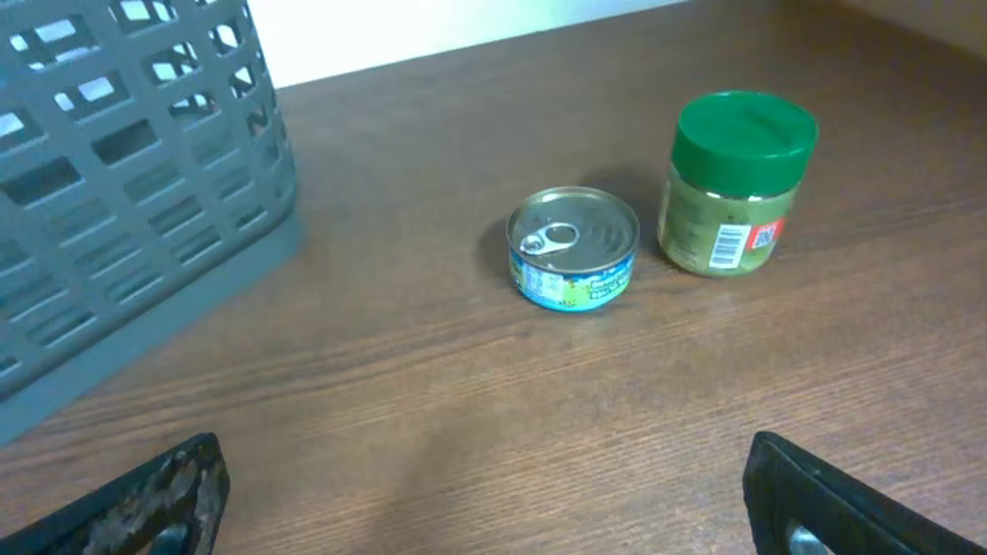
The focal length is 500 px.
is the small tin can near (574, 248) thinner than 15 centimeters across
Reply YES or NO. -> YES
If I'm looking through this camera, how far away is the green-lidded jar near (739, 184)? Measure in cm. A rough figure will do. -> It's about 25 centimeters away.
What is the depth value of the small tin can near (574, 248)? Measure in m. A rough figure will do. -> Around 0.28 meters.
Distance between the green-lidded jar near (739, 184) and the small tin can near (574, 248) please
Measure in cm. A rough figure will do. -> Looks like 9 centimeters.
